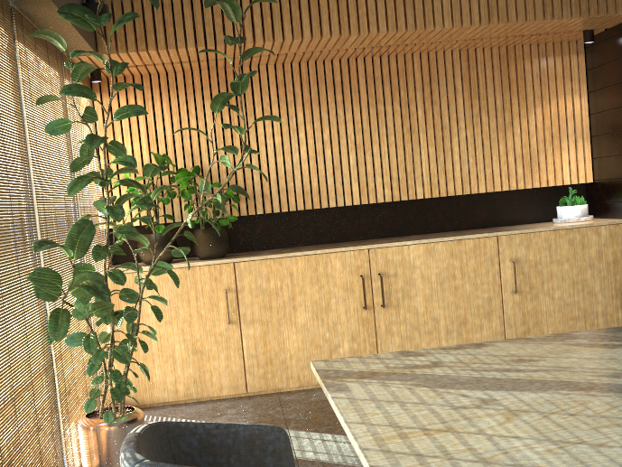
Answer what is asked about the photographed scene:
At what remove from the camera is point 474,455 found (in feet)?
7.95

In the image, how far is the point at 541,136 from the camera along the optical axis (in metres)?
8.11

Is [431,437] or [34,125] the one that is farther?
[34,125]

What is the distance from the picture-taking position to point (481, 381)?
3.32m

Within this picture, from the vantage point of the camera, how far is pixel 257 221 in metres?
8.04

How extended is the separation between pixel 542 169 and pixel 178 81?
12.2ft

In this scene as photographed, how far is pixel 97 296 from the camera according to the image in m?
4.34

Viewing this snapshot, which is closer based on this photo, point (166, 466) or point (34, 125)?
point (166, 466)

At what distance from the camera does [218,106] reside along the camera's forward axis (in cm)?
518

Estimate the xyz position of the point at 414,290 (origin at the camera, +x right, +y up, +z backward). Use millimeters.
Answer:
(959, -527, -7404)

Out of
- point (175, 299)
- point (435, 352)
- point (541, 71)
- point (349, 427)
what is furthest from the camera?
point (541, 71)

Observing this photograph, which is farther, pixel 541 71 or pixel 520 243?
pixel 541 71

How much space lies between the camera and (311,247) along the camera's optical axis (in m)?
7.72

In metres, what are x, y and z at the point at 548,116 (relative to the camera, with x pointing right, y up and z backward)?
(2.38, 1.17, -8.11)

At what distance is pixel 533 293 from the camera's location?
24.7ft

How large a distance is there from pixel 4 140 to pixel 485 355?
2.76m

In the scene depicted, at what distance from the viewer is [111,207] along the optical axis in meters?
4.72

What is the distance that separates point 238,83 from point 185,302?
2732mm

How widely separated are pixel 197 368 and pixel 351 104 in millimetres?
3031

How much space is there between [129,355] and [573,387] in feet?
9.69

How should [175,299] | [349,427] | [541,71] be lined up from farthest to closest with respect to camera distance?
[541,71]
[175,299]
[349,427]

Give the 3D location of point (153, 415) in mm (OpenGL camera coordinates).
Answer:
(-1369, -1581, -6914)

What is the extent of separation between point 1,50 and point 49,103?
3.85ft
